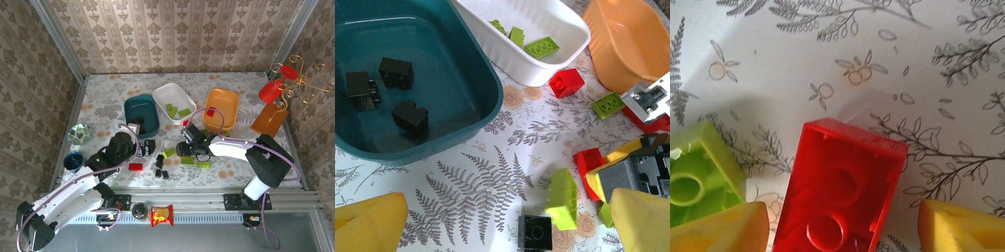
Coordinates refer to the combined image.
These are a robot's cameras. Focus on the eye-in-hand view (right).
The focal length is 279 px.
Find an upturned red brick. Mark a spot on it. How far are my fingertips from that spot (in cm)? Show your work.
Where the fingertips would meet: at (843, 215), depth: about 9.3 cm
Upturned red brick: at (838, 209), depth: about 8.6 cm
Ahead = object depth - fingertip depth = 8.6 - 9.3 = -0.7 cm
Right of the fingertips: about -0.2 cm
Down from the fingertips: about -0.4 cm
Distance = sqrt(ahead^2 + right^2 + down^2) = sqrt((-0.7)^2 + (-0.2)^2 + (-0.4)^2) = 0.8 cm
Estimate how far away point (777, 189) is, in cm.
11.7
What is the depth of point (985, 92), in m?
0.090
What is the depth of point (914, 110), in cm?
9.8
